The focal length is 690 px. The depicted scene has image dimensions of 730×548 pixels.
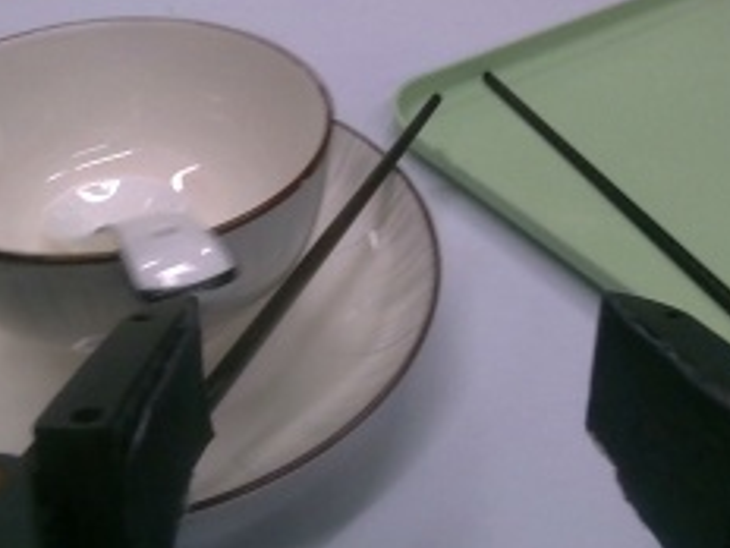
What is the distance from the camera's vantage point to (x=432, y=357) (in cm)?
22.2

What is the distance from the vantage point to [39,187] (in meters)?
0.207

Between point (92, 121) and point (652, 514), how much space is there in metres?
0.195

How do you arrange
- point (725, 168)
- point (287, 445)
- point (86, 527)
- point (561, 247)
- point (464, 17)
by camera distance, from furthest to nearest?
point (464, 17) → point (725, 168) → point (561, 247) → point (287, 445) → point (86, 527)

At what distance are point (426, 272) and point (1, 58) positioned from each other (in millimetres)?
142

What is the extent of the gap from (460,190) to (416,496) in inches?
5.44

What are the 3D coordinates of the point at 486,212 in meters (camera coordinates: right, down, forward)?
(0.048, -0.024, 0.276)

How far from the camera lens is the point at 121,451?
0.066 metres

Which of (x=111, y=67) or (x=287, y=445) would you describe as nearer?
(x=287, y=445)

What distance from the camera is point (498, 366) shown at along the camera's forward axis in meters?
0.221

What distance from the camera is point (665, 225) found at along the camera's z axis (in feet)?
0.908

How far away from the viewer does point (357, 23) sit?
15.12 inches

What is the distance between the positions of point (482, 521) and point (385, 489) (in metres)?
0.027

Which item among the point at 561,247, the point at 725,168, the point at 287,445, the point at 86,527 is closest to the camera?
the point at 86,527

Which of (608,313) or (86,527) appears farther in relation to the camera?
(608,313)

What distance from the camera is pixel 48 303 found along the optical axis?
14.7 centimetres

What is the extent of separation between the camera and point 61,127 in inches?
8.30

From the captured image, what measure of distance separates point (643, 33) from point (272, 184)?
291mm

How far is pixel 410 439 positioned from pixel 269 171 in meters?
0.089

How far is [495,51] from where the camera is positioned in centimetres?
34.7

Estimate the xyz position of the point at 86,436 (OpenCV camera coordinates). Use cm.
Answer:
(-2.7, 1.6, 6.5)

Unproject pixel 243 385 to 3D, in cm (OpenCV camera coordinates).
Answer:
(-3.6, 3.3, 20.2)

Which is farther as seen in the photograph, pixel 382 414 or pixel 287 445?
pixel 382 414
